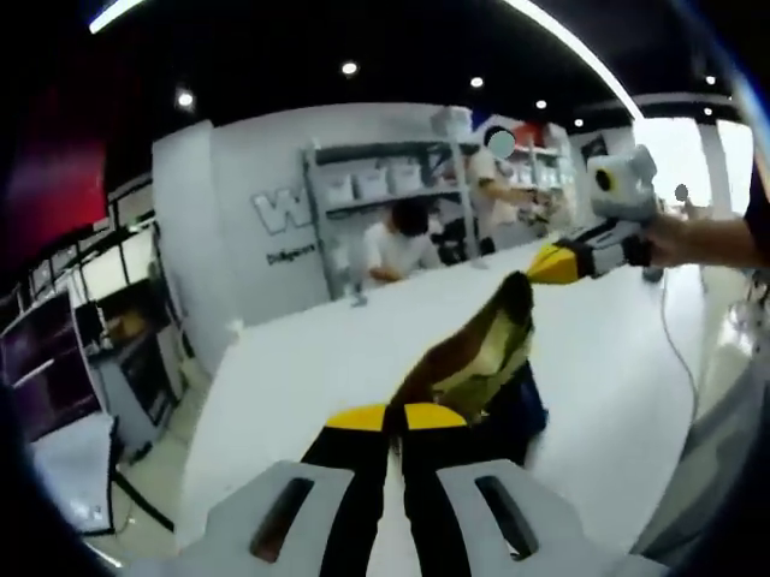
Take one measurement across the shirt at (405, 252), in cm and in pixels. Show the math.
Real size ~ 50.5 cm
Endpoints: (365, 243), (441, 261)
Size in pixels = sqrt((441 - 365)**2 + (261 - 243)**2) = 78 px
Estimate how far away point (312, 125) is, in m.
2.372
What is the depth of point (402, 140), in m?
2.220
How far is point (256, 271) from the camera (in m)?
2.406
